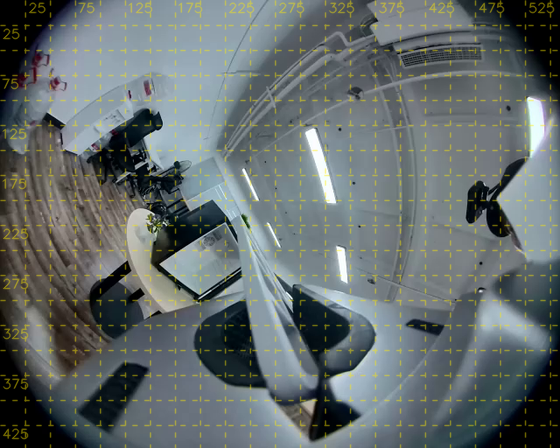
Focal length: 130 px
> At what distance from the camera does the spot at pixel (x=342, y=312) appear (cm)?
6
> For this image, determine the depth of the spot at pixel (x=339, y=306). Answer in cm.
7
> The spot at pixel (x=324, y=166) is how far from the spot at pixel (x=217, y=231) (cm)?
163
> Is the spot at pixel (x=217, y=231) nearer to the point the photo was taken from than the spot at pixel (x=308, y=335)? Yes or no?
no
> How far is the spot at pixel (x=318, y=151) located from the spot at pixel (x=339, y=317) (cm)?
201
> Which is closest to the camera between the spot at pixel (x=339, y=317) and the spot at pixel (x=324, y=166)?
spot at pixel (x=339, y=317)
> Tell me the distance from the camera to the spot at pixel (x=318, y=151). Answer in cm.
169
